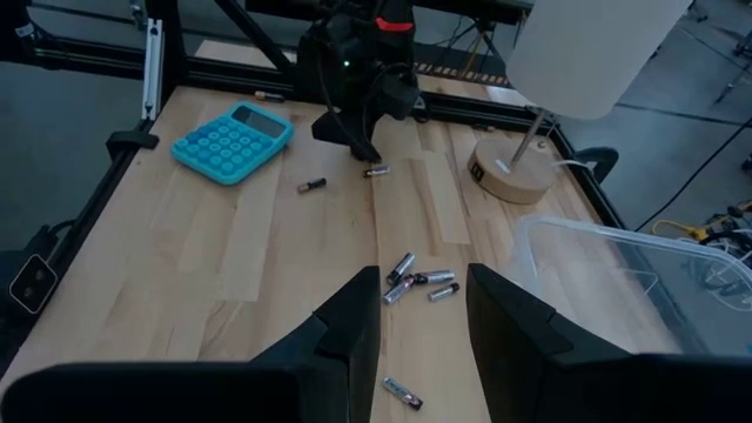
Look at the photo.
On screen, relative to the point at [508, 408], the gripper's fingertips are higher.
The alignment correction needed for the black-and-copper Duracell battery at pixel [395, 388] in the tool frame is 0.3 centimetres to the right and 23.7 centimetres down.
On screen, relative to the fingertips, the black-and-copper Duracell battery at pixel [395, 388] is lower.
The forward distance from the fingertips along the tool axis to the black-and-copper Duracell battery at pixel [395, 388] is 19.6 centimetres.
